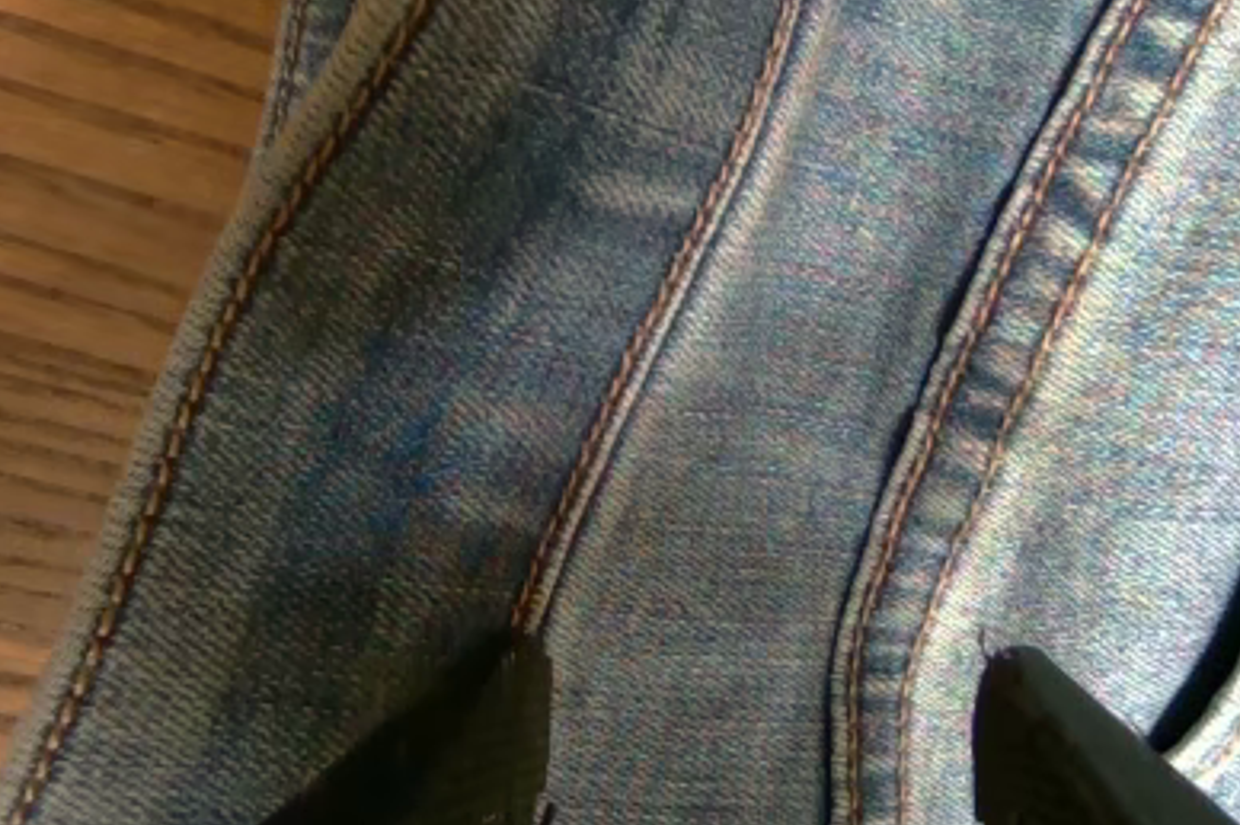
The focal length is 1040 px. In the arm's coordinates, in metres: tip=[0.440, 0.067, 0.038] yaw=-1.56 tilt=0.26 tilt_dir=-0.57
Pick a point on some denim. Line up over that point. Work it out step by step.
Denim: pixel (1017, 190)
Where the gripper would land: (723, 519)
Offset right in the image ≈ 0.037 m
Offset up in the image ≈ 0.040 m
Image right, in the arm's axes = (cos(yaw), sin(yaw)) = (cos(-1.56), sin(-1.56)) = (0.011, -1.000)
Image up, in the arm's axes = (-sin(yaw), cos(yaw)) = (1.000, 0.011)
Move = offset right · image right + offset up · image up = 0.037 · (0.011, -1.000) + 0.040 · (1.000, 0.011) = (0.040, -0.037) m
Target = tip + move = (0.440, 0.067) + (0.040, -0.037) = (0.480, 0.030) m
Length of the move = √(0.040² + (-0.037)²) = 0.054 m
Lined up before moving (within 0.02 m)? 0.054 ≥ 0.02, so no
